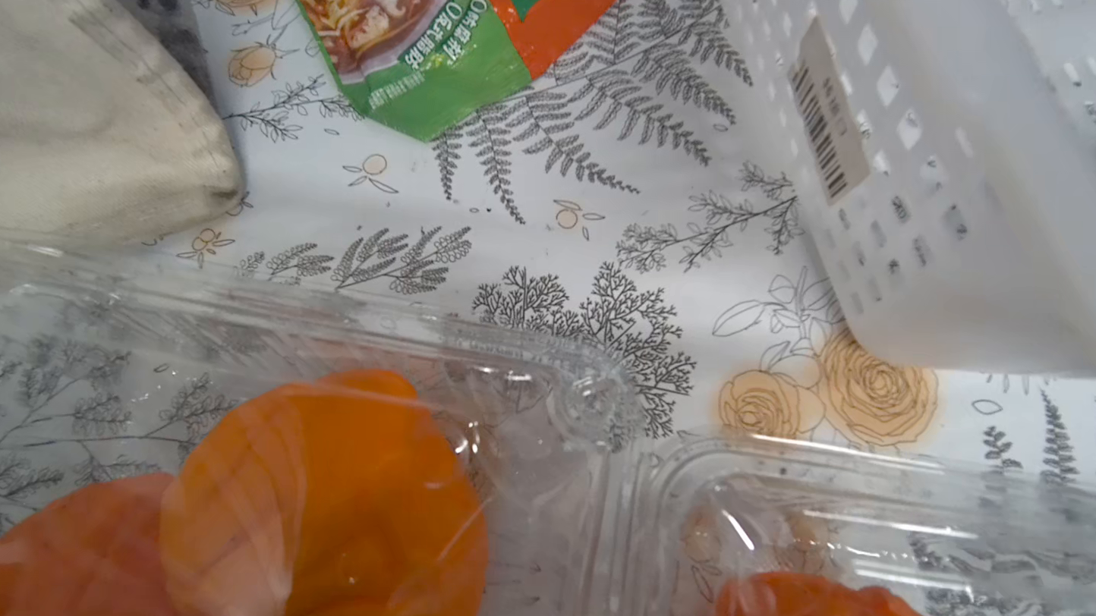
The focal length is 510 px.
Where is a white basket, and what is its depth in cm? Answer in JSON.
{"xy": [1037, 238], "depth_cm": 7.0}
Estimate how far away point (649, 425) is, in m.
0.166
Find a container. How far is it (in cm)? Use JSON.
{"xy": [1083, 595], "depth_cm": 15.4}
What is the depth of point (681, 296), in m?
0.176
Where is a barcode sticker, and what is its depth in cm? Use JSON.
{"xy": [830, 124], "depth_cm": 13.5}
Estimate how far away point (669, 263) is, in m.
0.179
